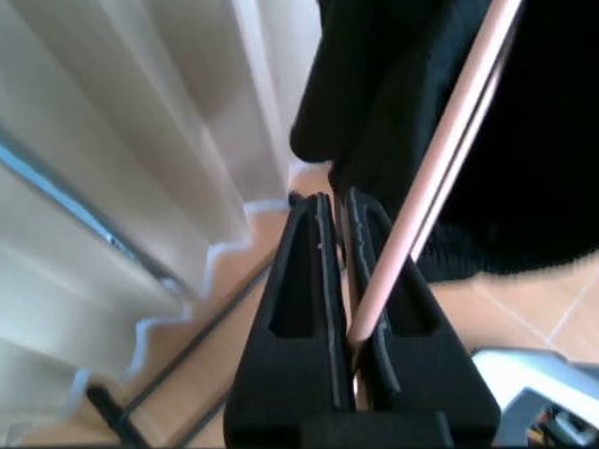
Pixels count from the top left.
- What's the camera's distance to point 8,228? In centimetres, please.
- Maybe 70.5 centimetres.
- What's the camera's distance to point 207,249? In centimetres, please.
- Maybe 123.7 centimetres.
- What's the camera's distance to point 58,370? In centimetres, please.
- Maybe 105.6 centimetres.
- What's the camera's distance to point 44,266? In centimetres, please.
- Maybe 83.7 centimetres.
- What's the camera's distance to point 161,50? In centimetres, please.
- Maybe 73.4 centimetres.
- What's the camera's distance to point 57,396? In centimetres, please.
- Maybe 109.9 centimetres.
